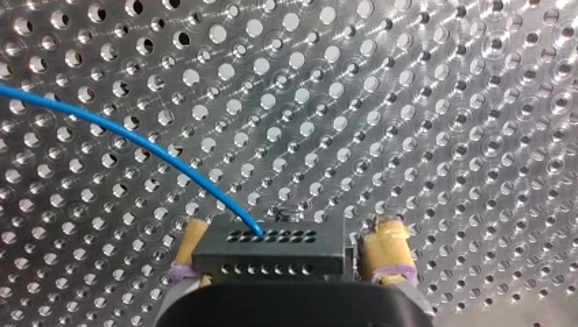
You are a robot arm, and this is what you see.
* **point (278, 79) depth (from camera):** 9.2 inches
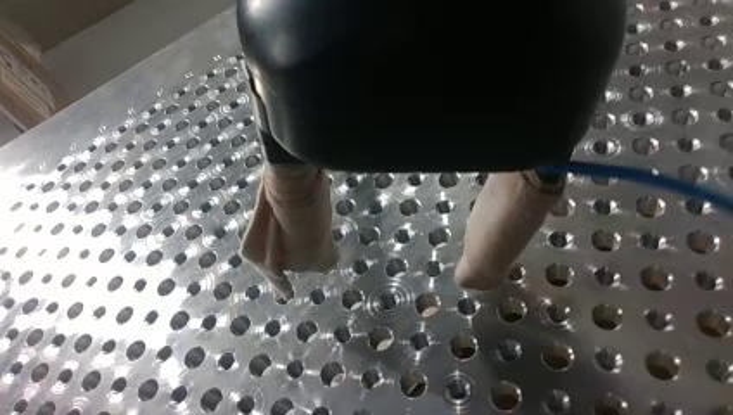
* **point (6, 367) depth (from camera):** 8.7 inches
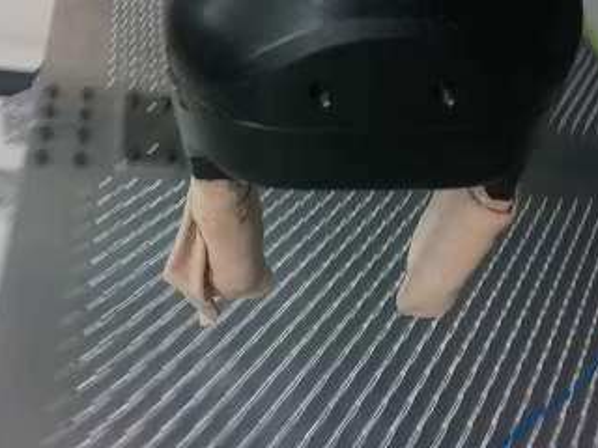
* **point (563, 370) depth (from camera):** 17.8 inches
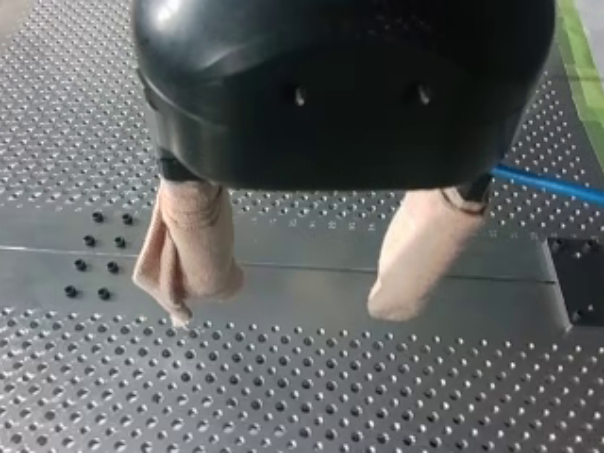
* **point (438, 378) depth (from camera):** 19.0 inches
